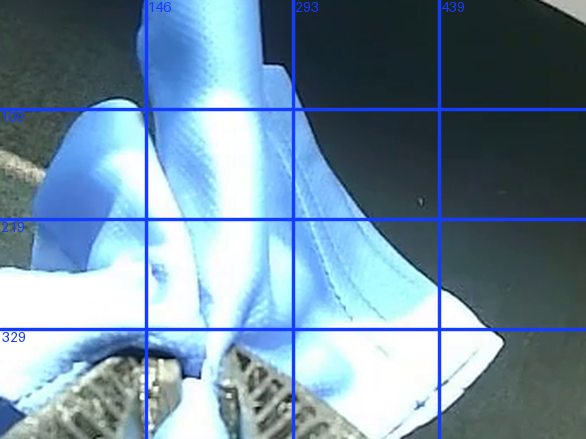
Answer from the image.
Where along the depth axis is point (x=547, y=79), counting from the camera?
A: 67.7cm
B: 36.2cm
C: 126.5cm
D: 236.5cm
B: 36.2cm
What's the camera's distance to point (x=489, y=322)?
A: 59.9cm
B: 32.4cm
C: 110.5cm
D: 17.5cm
B: 32.4cm
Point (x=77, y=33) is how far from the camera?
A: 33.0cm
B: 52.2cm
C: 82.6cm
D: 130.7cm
A: 33.0cm
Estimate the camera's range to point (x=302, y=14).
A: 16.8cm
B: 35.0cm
B: 35.0cm
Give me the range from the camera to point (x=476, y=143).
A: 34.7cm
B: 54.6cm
A: 34.7cm
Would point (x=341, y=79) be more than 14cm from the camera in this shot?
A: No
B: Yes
B: Yes
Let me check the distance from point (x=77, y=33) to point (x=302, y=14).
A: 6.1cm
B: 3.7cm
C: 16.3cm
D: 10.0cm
D: 10.0cm
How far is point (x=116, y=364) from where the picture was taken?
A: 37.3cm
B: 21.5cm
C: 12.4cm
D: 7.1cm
C: 12.4cm
